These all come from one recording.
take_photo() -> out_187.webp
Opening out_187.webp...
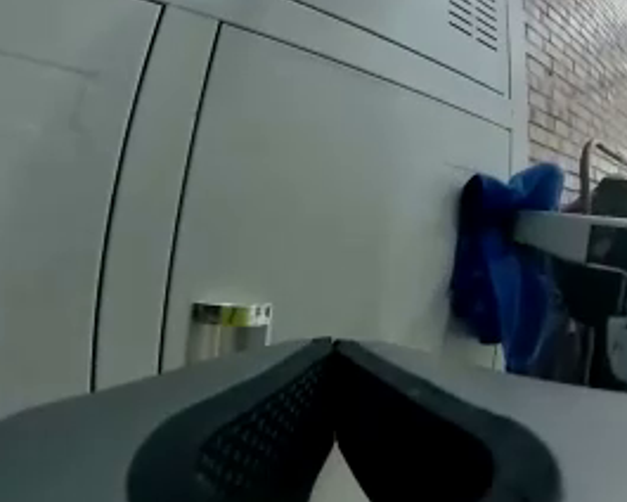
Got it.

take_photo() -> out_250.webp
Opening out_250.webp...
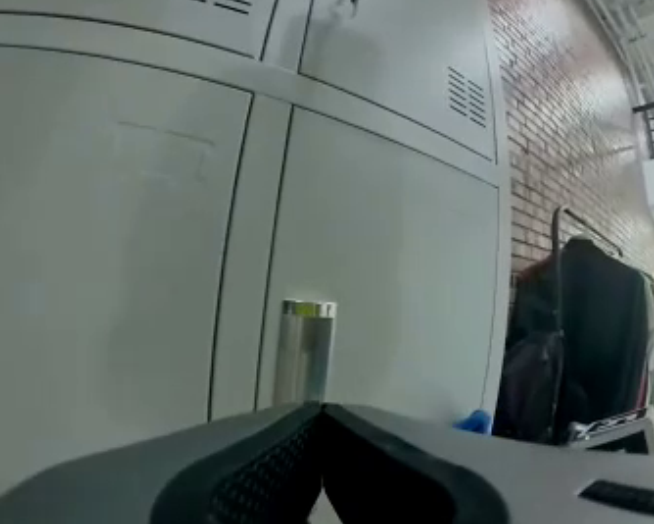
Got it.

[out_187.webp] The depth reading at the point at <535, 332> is 261 millimeters.
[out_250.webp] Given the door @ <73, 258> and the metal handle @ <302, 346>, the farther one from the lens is the metal handle.
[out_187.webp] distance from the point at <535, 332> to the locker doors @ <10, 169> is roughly 351 millimeters
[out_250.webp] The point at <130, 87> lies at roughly 158 millimeters from the camera.
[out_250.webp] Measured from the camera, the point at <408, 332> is 254 millimeters away.
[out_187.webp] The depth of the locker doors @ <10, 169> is 133 millimeters.
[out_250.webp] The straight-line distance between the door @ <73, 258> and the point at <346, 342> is 196 millimeters.
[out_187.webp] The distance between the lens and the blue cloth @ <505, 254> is 252 millimeters.
